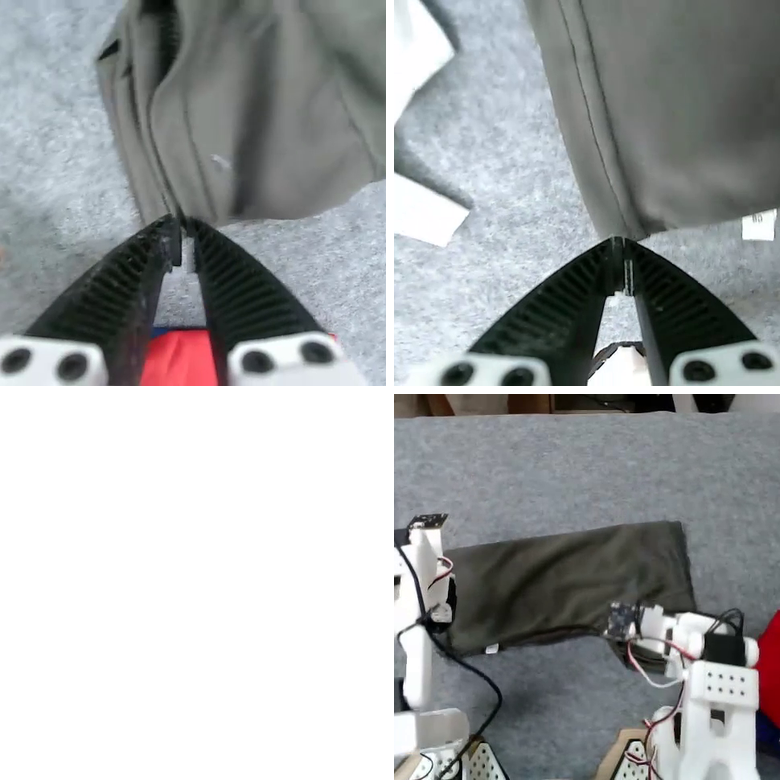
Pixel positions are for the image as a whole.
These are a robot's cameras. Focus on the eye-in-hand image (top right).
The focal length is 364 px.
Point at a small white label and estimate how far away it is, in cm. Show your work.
Location: (758, 225)
Edge pixels: (741, 224), (774, 224)
Size in pixels = 774 − 741 = 33 px
Real size ≈ 1.7 cm
Distance from the camera = focal length × real size / size in pixels = 364 × 1.7 / 33 = 18.8 cm
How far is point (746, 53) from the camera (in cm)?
13.8
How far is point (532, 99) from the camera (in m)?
0.14
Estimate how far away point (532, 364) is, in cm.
7.3
